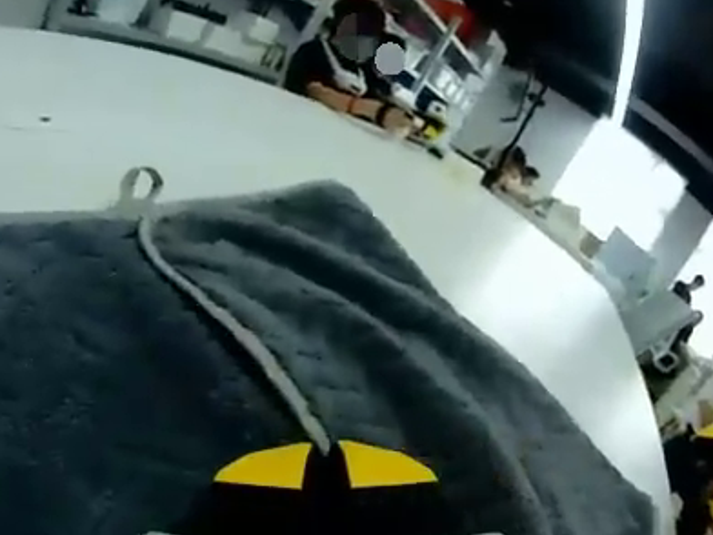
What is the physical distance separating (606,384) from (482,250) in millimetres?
271

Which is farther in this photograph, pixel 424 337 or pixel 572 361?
pixel 572 361

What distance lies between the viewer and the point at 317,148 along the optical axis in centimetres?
54.5

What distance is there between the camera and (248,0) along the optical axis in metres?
2.253

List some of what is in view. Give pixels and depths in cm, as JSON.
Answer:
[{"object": "towel", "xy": [6, 384], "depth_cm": 7.3}]

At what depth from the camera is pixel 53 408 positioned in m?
0.079

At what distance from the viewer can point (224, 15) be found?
2.218 m

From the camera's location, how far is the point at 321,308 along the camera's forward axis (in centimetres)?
16.9

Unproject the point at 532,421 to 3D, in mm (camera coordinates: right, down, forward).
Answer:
(101, 86, 191)

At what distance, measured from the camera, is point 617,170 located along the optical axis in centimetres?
460.7

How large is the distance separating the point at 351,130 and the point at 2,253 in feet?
3.026

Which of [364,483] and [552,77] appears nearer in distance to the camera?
[364,483]

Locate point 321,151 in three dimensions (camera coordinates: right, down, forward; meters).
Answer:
(-0.050, -0.168, 0.543)

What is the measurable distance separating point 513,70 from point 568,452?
6011mm

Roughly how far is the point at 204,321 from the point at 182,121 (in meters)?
0.310

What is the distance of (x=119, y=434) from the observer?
0.088m

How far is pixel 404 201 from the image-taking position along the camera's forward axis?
547 mm

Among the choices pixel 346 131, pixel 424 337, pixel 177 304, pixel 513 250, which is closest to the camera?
pixel 177 304
